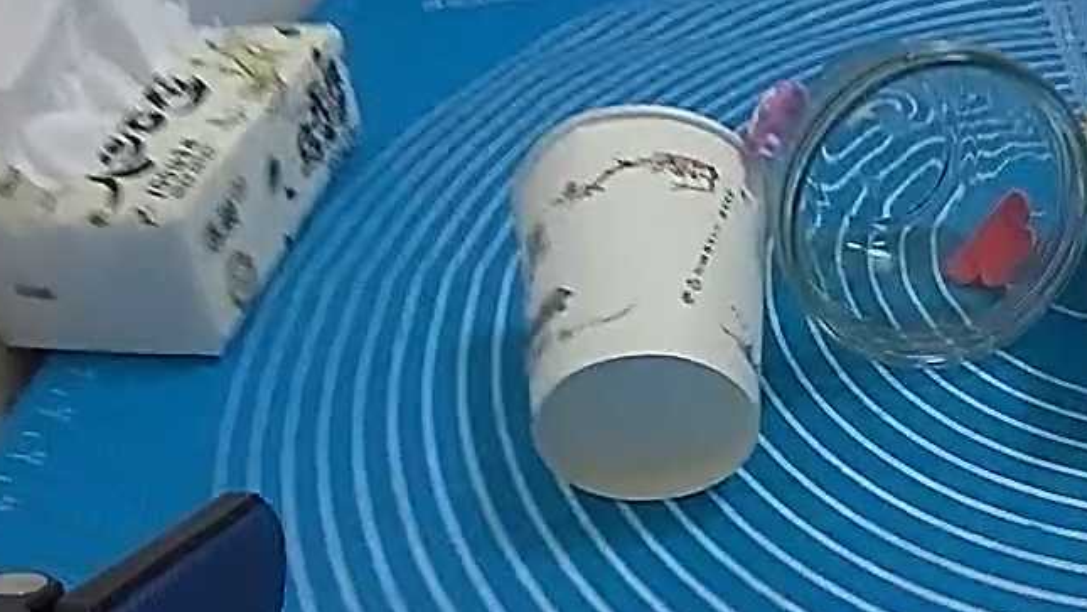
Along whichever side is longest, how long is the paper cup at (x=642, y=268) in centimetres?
close to 9.9 cm
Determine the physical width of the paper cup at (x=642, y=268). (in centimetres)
About 5.5 cm.
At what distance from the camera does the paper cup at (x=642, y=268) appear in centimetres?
Approximately 28.7 cm.
